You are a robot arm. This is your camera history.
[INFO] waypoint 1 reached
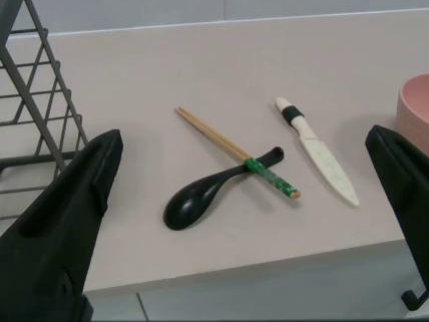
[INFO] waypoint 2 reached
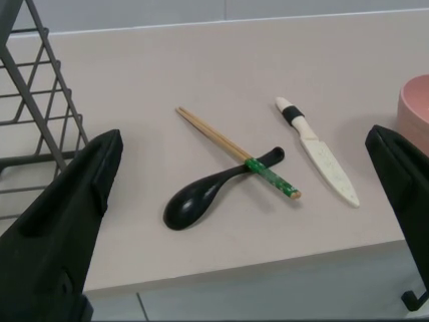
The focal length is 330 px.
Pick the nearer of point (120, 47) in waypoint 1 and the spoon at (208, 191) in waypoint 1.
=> spoon at (208, 191) in waypoint 1
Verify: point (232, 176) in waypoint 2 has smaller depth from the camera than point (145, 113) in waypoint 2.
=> yes
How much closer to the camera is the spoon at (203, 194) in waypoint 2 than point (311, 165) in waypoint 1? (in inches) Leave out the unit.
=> 2.3
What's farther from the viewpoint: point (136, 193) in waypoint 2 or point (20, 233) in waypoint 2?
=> point (136, 193) in waypoint 2
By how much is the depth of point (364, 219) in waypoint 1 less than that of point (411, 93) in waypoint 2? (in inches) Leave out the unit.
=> 2.8
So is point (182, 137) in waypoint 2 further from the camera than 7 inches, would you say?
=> yes
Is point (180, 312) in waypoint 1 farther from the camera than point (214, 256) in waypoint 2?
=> yes
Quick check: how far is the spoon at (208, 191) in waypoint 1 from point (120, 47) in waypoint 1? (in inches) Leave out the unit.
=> 17.3
